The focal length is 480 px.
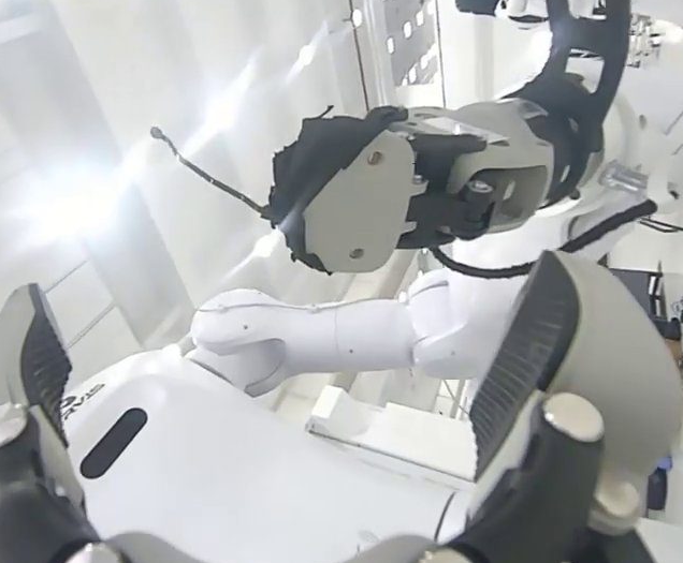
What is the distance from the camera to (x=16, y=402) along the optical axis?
85mm

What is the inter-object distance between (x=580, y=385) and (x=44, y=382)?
10.5 centimetres

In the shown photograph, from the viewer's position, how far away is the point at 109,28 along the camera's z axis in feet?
10.743

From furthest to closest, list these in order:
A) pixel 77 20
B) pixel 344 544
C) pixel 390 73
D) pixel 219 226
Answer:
1. pixel 390 73
2. pixel 219 226
3. pixel 77 20
4. pixel 344 544

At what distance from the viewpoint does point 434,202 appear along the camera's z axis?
0.215 m

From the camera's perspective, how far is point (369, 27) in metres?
6.599

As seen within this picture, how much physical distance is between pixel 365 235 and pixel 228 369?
0.379 m

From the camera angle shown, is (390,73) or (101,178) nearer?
(101,178)

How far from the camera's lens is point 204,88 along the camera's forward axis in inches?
170.73

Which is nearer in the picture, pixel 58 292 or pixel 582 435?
pixel 582 435

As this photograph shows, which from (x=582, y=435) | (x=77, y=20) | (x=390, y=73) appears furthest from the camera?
(x=390, y=73)

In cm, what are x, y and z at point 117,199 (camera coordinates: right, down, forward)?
(-179.4, -65.3, 355.7)

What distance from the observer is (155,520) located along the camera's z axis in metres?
0.321

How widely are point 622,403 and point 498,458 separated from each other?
0.022 meters

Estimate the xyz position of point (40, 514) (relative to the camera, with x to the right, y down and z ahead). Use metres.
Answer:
(-0.045, 0.035, 0.068)

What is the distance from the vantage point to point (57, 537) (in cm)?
6.6

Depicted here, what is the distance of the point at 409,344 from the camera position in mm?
532

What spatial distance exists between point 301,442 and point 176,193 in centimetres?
423.3

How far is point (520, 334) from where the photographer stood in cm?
10.7

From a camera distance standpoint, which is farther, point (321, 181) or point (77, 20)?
point (77, 20)

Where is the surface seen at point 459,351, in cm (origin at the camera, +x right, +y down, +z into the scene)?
(11.2, 6.7, 50.5)

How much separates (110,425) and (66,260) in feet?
10.901

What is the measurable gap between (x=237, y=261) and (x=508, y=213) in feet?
17.160
